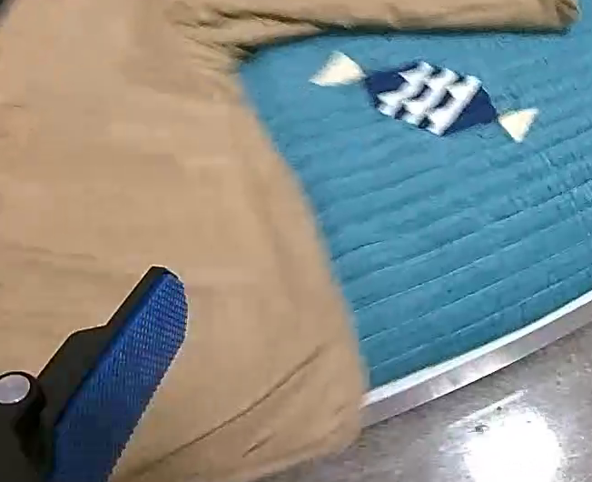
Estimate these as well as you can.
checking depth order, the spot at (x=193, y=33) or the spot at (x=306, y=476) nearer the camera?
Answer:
Comparing how far the spot at (x=193, y=33) and the spot at (x=306, y=476) are from the camera, the nearer is the spot at (x=193, y=33).
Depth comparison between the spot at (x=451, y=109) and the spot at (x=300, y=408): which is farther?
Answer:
Of the spot at (x=451, y=109) and the spot at (x=300, y=408), the one farther from the camera is the spot at (x=451, y=109).
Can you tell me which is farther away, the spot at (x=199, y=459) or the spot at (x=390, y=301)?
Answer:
Comparing the spot at (x=390, y=301) and the spot at (x=199, y=459), the more distant object is the spot at (x=390, y=301).
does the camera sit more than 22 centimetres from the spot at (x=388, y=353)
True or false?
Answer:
True
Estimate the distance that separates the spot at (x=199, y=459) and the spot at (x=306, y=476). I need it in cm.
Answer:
Taking depth into account, the spot at (x=199, y=459) and the spot at (x=306, y=476) are 45.2 centimetres apart.
